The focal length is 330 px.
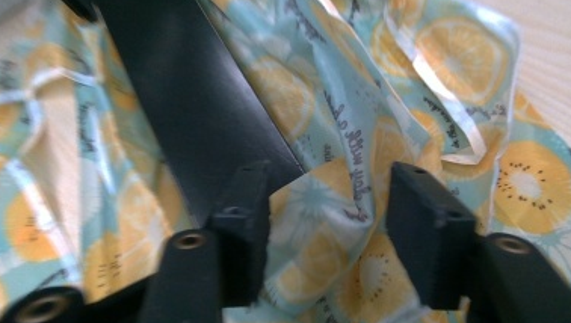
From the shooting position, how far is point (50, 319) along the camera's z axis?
0.051m

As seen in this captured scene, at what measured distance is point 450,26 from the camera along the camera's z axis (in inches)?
7.43

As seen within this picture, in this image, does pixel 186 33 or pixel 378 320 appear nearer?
pixel 378 320

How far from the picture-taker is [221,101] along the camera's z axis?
0.561 feet

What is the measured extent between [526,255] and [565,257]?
0.441 ft

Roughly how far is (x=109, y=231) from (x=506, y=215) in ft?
0.702

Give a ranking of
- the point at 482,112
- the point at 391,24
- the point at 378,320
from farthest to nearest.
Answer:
the point at 391,24 > the point at 482,112 > the point at 378,320

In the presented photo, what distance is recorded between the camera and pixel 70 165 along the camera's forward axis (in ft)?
0.672

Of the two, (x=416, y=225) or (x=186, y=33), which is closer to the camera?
(x=416, y=225)

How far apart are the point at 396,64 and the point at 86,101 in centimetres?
19.9

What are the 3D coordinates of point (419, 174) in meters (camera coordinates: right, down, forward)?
(0.037, 0.004, 0.089)

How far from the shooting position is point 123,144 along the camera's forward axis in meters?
0.205

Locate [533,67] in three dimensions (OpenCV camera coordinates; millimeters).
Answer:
(154, -58, 196)

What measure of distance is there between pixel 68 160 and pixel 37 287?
0.073 meters

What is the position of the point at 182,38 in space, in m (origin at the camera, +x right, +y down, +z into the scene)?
(-0.058, -0.070, 0.187)

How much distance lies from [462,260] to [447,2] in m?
0.178

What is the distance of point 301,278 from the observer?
0.151 meters

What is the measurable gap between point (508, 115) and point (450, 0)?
0.251ft

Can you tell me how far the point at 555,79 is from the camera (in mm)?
192

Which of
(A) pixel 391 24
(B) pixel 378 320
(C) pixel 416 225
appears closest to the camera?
(C) pixel 416 225

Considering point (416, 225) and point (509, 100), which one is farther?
point (509, 100)

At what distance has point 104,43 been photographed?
228 mm

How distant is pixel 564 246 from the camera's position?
15.6 centimetres
